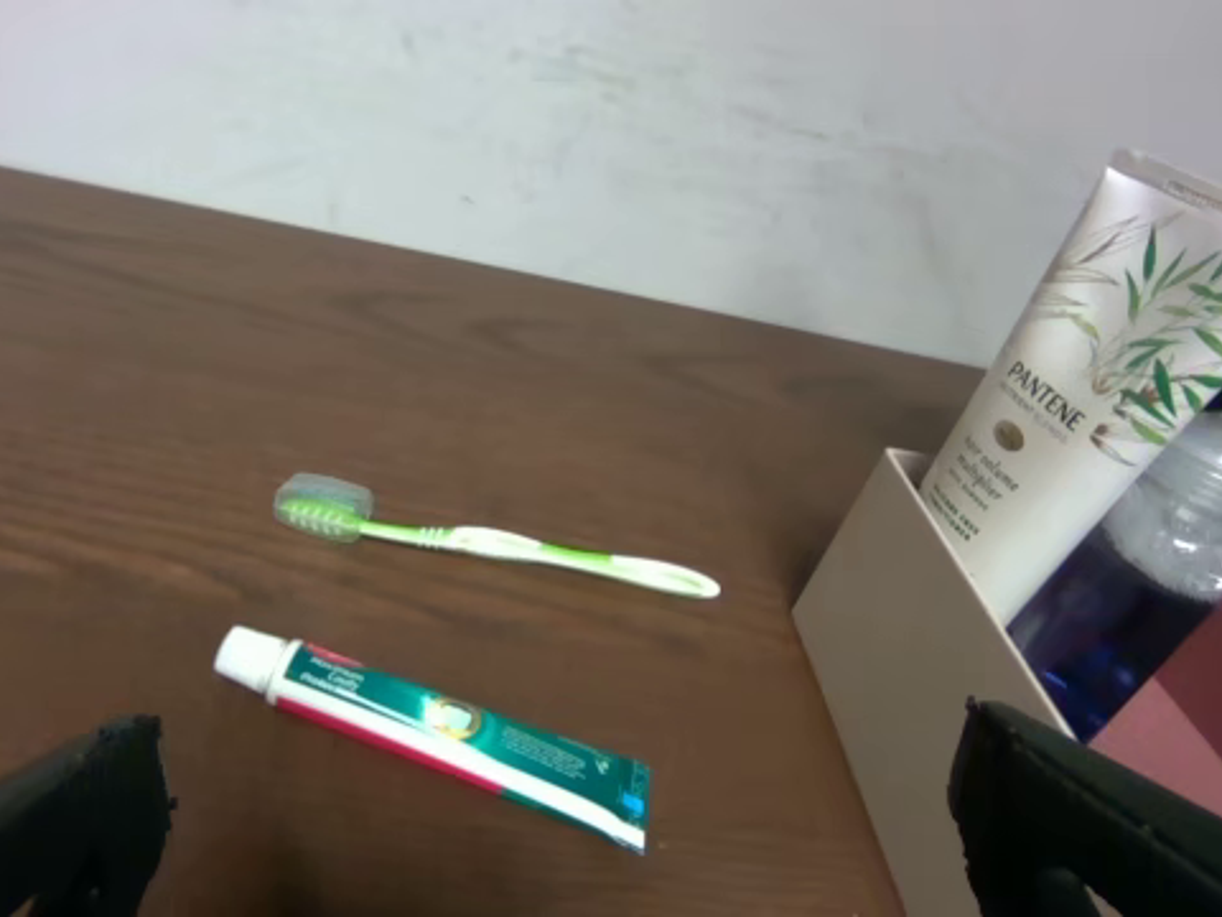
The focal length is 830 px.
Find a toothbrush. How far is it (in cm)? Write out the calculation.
Pixel: (487, 536)
Opposite edges: (275, 494), (690, 598)
Apparent span = sqrt((690 - 275)^2 + (598 - 494)^2) = 428 px
Real span ≈ 18.0 cm
Distance = focal length * real span / apparent span = 830 * 18.0 / 428 = 34.9 cm
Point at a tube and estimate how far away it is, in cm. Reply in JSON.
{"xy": [1085, 357], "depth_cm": 24.1}
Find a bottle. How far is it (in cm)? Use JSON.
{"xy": [1154, 548], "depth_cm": 25.6}
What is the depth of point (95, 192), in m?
0.539
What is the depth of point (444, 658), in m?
0.301
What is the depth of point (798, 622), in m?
0.358
